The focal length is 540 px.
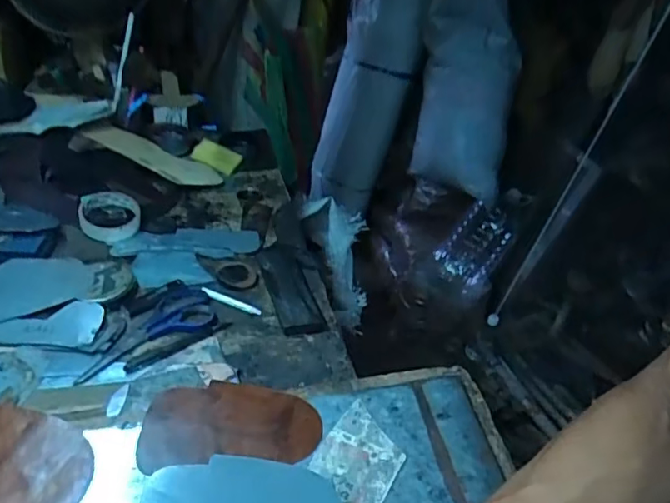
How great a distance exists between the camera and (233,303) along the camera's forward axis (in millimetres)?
684

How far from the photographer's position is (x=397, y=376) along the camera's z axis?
0.569 m

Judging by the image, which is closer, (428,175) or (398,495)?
(398,495)

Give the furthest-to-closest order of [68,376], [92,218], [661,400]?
[92,218], [68,376], [661,400]

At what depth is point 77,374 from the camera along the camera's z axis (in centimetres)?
57.7

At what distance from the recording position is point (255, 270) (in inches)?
29.50

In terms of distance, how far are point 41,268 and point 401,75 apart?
166.9 centimetres

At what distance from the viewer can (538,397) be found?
5.461ft

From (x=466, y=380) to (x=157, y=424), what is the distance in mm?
316

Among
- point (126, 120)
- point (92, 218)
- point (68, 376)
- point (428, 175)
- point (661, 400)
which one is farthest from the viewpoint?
point (428, 175)

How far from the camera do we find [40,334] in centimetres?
60.6

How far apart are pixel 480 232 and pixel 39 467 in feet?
5.056

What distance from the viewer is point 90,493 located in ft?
1.477

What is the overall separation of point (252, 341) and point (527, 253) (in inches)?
53.06

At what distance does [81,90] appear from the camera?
3.787 feet

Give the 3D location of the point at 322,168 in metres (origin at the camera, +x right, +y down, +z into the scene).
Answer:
(-0.053, -0.341, 2.217)

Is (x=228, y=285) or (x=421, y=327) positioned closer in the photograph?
(x=228, y=285)

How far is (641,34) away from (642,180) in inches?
16.59

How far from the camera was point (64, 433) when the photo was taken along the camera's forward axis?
491 millimetres

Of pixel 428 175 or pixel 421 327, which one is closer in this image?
pixel 421 327

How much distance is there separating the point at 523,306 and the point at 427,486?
4.680 feet

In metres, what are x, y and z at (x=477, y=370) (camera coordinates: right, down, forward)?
(0.460, 0.385, 1.748)

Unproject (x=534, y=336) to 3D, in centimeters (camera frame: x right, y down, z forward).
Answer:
(67.0, 28.7, 181.0)
